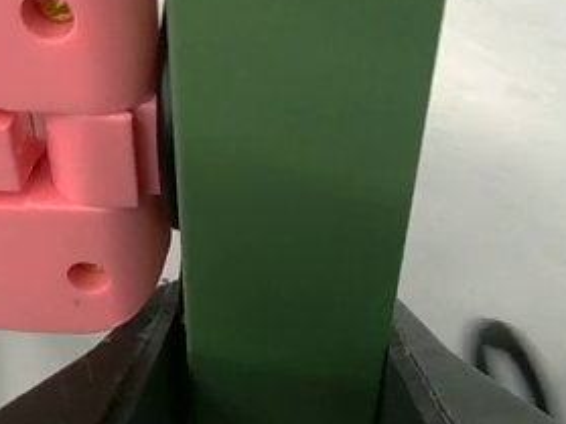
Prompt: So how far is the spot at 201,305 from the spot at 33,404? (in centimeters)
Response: 2.6

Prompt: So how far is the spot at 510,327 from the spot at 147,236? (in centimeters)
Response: 16.7

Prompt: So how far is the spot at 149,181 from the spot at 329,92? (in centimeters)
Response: 2.9

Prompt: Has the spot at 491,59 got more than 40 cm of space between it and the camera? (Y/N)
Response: N

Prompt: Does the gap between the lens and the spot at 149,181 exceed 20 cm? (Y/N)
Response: N

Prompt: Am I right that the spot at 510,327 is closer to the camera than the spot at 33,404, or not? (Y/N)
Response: N

